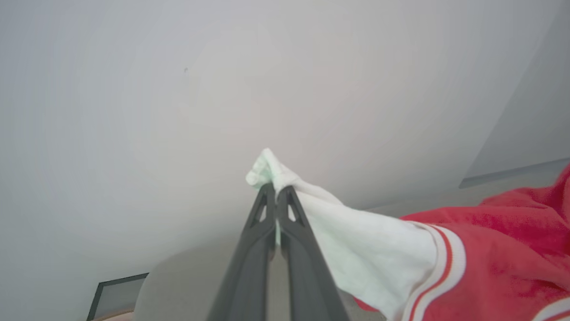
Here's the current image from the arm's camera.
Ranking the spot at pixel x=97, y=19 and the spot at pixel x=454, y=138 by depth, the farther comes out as the spot at pixel x=454, y=138.
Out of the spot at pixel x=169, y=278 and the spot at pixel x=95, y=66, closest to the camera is the spot at pixel x=95, y=66.
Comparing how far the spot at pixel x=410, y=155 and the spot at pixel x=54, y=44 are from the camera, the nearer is the spot at pixel x=54, y=44.
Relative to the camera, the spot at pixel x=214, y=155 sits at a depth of 51 cm.
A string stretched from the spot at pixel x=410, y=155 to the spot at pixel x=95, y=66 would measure 69 cm.
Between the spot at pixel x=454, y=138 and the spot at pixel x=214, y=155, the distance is 59 cm.
